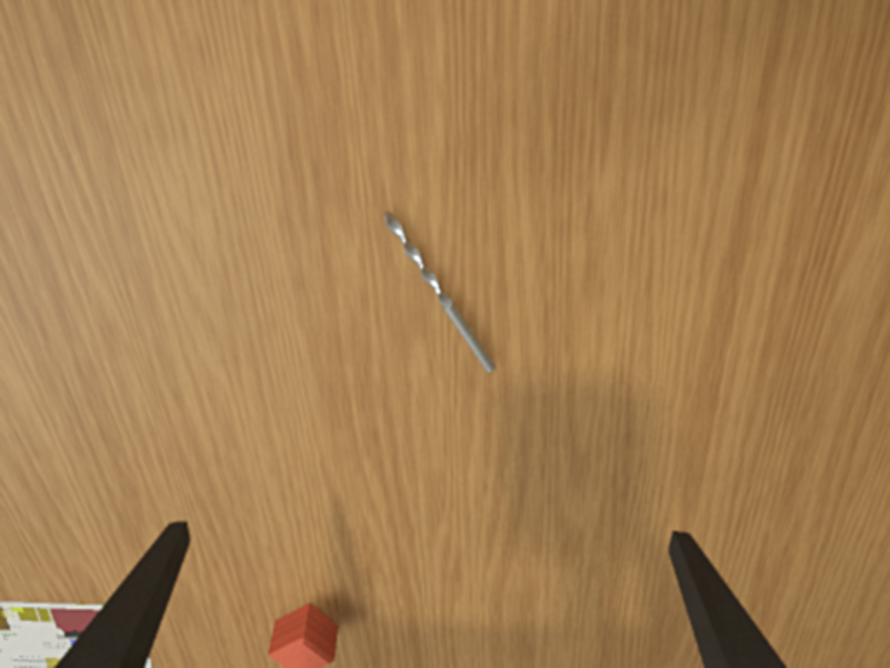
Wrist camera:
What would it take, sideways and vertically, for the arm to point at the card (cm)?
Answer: 14.5cm left; 13.4cm down
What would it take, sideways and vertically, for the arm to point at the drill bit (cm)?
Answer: 0.2cm right; 0.5cm up
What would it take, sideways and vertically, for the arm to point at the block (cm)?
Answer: 4.6cm left; 12.0cm down
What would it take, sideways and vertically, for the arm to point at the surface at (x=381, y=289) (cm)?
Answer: 1.4cm left; 0.6cm up
